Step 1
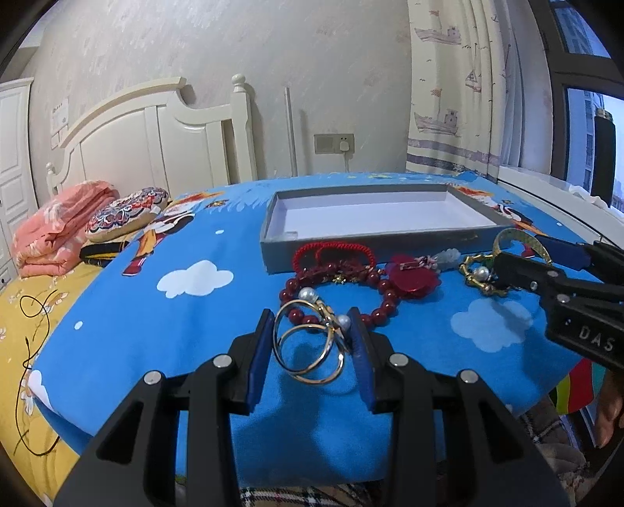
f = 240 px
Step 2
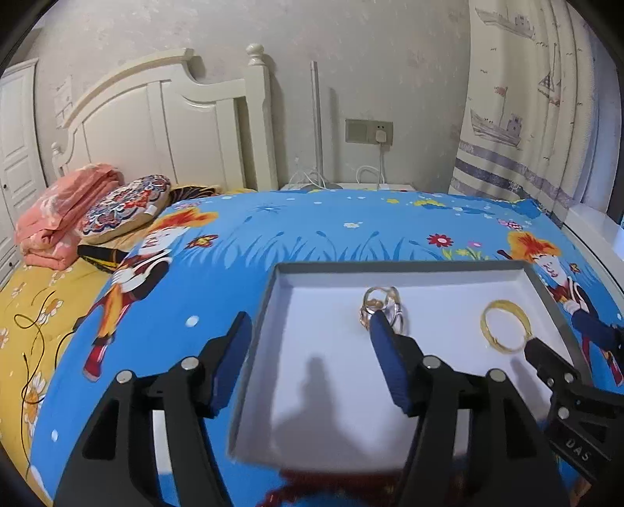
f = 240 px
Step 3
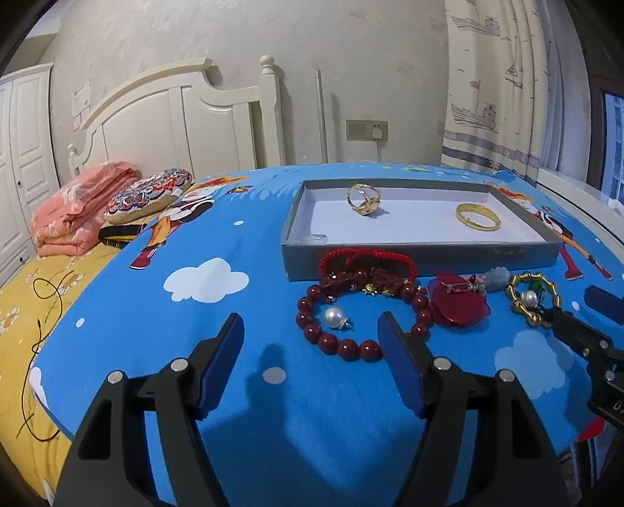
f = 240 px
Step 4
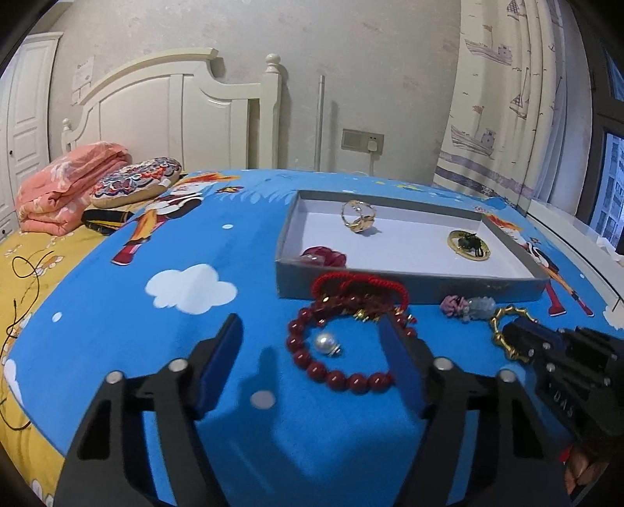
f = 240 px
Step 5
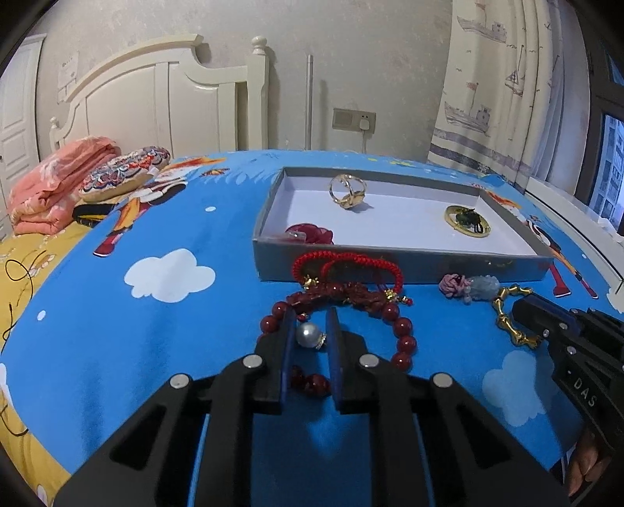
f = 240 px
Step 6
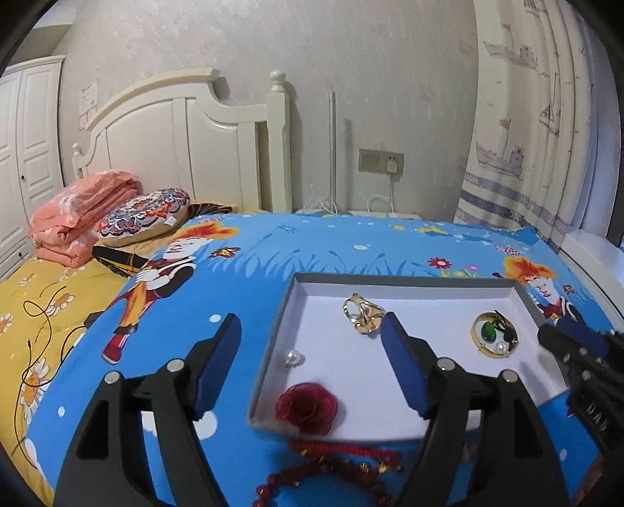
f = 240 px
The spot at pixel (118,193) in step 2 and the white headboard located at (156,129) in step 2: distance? 34.0 centimeters
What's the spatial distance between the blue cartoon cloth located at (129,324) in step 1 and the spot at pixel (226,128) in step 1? 96.2 centimeters
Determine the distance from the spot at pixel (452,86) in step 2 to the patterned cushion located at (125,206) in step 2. 117.9 centimeters
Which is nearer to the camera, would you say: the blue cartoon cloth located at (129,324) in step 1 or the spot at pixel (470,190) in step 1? the blue cartoon cloth located at (129,324) in step 1
